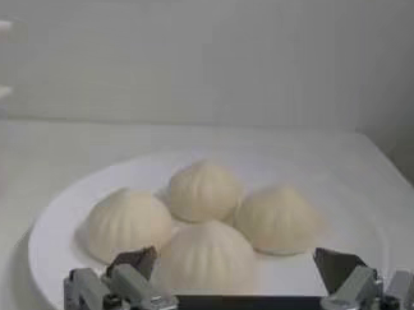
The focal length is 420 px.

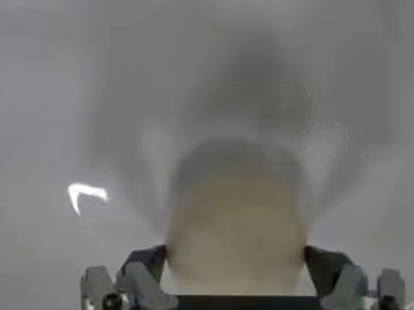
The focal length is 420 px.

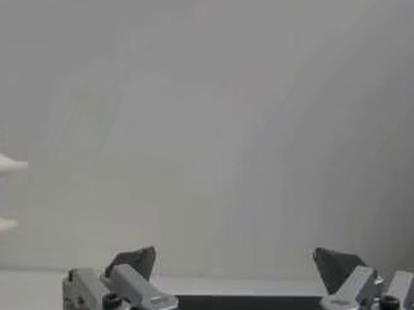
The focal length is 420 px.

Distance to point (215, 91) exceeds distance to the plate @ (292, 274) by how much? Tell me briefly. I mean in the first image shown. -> The gap is 34.2 centimetres.
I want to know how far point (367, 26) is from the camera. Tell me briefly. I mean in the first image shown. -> About 65.0 centimetres.
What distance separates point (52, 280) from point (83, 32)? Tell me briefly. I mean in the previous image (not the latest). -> ~13.5 centimetres
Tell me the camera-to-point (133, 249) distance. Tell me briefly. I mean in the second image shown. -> Approximately 24.0 centimetres.
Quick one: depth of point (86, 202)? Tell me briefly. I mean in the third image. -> I'd say 71.6 centimetres.
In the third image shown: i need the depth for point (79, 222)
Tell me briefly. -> The depth is 71.6 centimetres.
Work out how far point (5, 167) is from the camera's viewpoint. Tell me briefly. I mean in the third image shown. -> Roughly 40.2 centimetres from the viewpoint.
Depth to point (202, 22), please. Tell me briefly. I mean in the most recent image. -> 71.4 centimetres or so.
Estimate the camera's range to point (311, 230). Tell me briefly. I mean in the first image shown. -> Estimated at 37.6 centimetres.
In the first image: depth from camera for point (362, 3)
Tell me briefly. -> Depth: 63.5 centimetres.
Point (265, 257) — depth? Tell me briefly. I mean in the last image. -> 73.5 centimetres, roughly.
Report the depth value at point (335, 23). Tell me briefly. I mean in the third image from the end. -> 64.8 centimetres or so.
